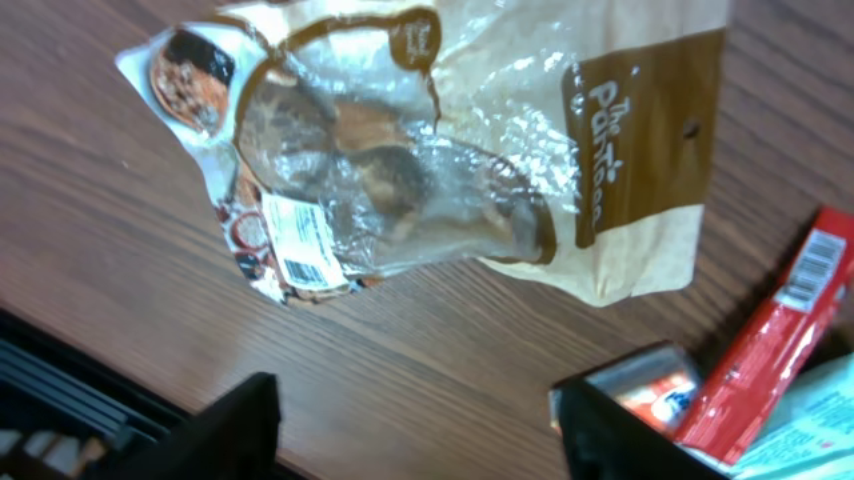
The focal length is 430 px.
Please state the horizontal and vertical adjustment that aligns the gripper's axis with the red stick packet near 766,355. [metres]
right 0.151 metres / down 0.054 metres

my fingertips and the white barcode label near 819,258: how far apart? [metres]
0.184 metres

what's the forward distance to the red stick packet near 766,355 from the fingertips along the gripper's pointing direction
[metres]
0.079 metres

